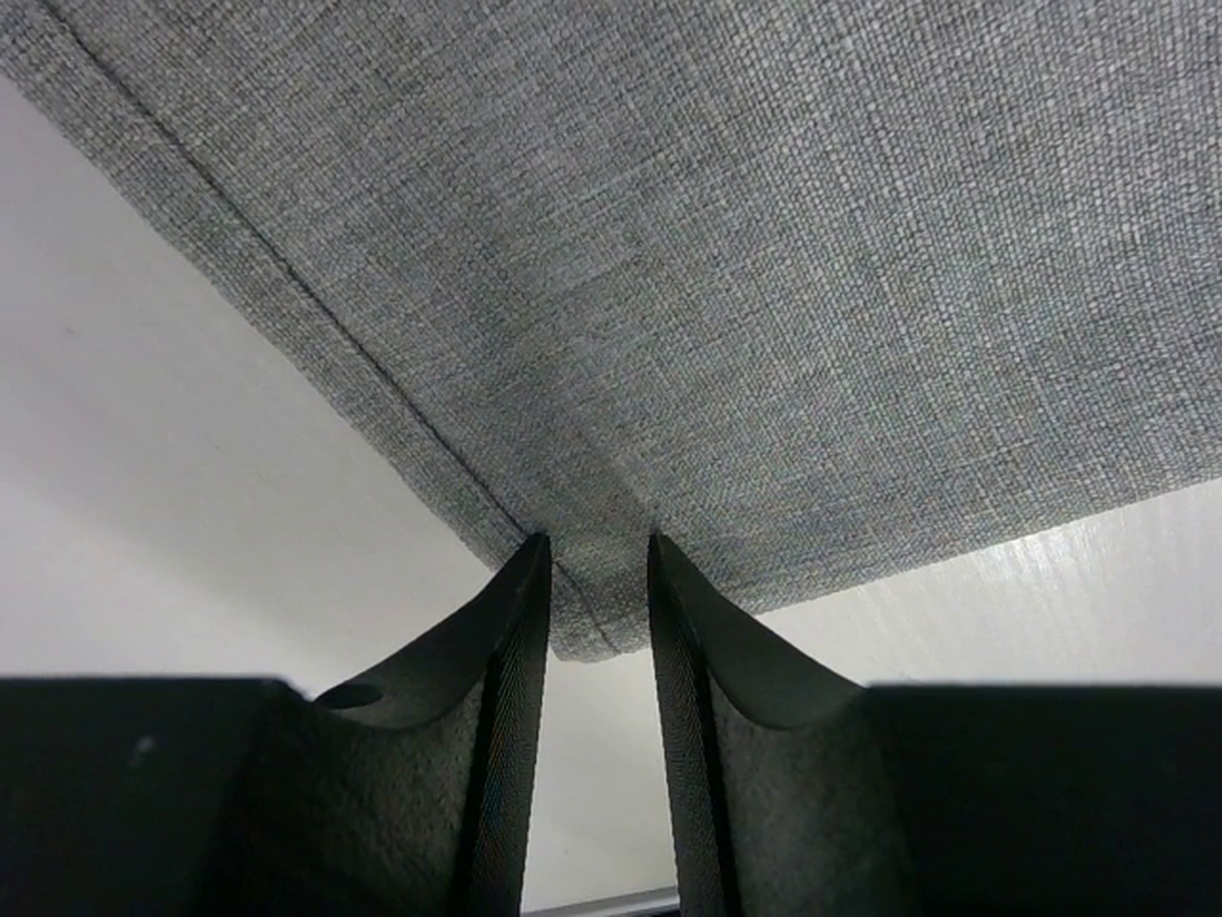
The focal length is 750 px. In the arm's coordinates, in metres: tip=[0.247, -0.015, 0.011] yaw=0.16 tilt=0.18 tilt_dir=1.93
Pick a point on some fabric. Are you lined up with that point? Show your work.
Fabric: pixel (833, 295)
Where the gripper would land: (596, 548)
Offset right in the image ≈ 0.037 m
Offset up in the image ≈ 0.057 m
Image right, in the arm's axes = (cos(yaw), sin(yaw)) = (cos(0.16), sin(0.16)) = (0.987, 0.159)
Image up, in the arm's axes = (-sin(yaw), cos(yaw)) = (-0.159, 0.987)
Move = offset right × image right + offset up × image up = 0.037 × (0.987, 0.159) + 0.057 × (-0.159, 0.987) = (0.027, 0.062) m
Goal = tip + move = (0.247, -0.015) + (0.027, 0.062) = (0.274, 0.047) m
Distance to move = √(0.027² + 0.062²) = 0.068 m
Lined up (within 0.02 m)? 0.068 ≥ 0.02, so no
